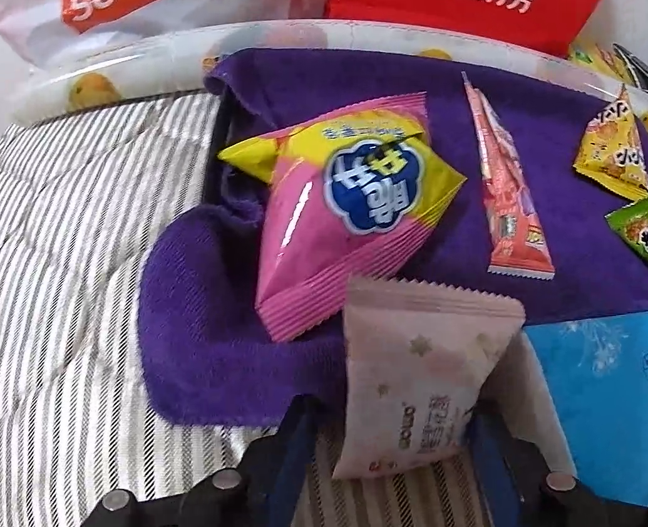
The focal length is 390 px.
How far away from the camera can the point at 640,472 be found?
0.069 m

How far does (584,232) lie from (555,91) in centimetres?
13.7

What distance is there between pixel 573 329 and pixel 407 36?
0.229 meters

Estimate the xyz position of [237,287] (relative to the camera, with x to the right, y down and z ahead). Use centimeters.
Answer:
(-3.0, 0.8, 13.2)

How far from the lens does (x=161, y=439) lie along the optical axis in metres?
0.128

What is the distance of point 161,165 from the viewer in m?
0.214

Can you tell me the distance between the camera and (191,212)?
133mm

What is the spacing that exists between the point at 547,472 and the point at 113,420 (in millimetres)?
152

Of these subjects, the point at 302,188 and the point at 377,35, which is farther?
the point at 377,35

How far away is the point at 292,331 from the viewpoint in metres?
0.126

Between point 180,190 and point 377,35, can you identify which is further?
point 377,35

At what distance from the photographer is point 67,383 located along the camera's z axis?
136 millimetres

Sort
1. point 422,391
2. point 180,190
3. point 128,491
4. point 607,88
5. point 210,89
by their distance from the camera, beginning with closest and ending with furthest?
1. point 128,491
2. point 422,391
3. point 180,190
4. point 210,89
5. point 607,88

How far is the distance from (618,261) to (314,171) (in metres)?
0.193

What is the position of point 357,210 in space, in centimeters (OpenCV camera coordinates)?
(1.1, -1.8, 12.7)

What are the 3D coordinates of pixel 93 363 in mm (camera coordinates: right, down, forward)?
(-103, 39, 143)

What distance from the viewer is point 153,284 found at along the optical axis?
0.120m

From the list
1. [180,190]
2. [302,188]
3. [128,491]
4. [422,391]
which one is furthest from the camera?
[180,190]

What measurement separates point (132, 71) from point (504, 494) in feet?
0.990

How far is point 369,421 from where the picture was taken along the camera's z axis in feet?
0.330

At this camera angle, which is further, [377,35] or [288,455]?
[377,35]

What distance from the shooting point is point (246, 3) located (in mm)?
237

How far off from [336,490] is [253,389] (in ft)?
0.158
